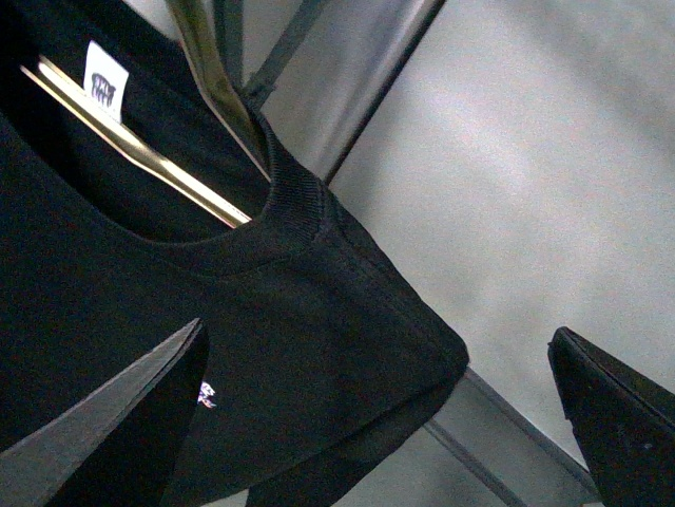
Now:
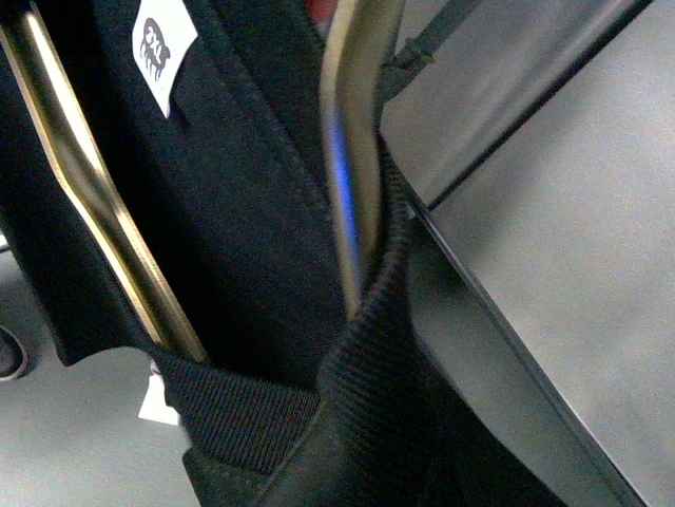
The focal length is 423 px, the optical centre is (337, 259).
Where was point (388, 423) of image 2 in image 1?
on the gripper
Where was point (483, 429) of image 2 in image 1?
on the gripper
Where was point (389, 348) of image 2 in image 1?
on the gripper
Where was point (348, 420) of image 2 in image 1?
on the gripper
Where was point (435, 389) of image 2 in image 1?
on the gripper
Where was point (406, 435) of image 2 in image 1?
on the gripper
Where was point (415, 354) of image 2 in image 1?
on the gripper
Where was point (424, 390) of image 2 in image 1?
on the gripper
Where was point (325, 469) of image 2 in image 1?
on the gripper
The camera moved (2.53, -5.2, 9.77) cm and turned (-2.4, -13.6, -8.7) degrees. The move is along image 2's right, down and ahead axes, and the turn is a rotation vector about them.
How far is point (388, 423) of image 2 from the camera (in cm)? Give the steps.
In image 1: it moves with the camera, so can't triangulate
Depth by eye: about 6.3 cm
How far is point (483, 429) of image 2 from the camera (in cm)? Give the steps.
In image 1: it moves with the camera, so can't triangulate
Depth by eye: about 6.5 cm
